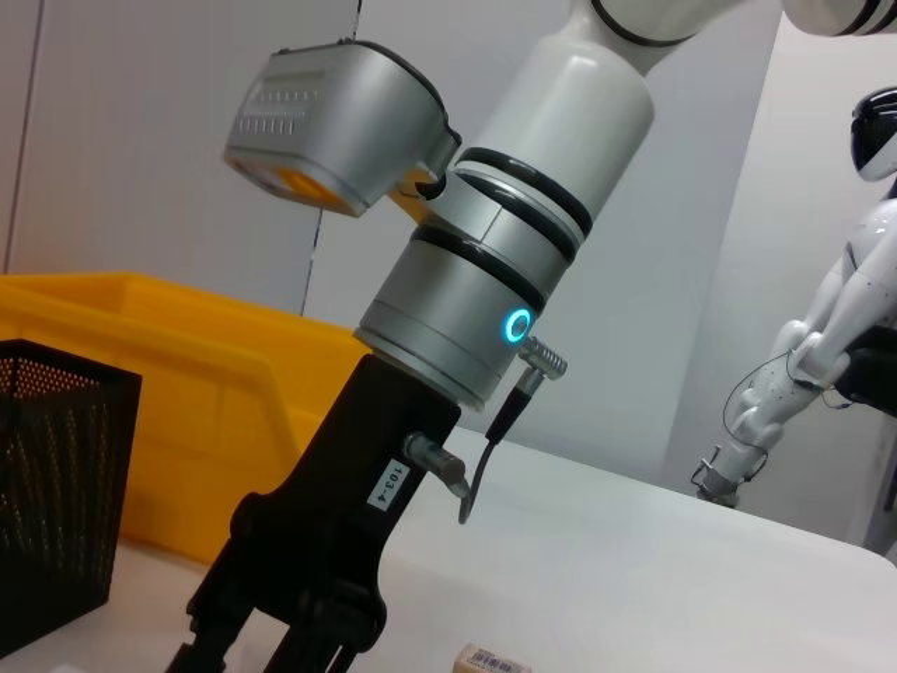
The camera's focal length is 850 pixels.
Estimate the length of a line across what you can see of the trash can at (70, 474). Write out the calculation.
True size ~ 11.8 cm
Endpoints: (70, 355), (70, 620)
Apparent size = 620 - 355 = 265 px
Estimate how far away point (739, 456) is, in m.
1.991
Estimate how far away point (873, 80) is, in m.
2.298
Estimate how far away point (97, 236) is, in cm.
59.6
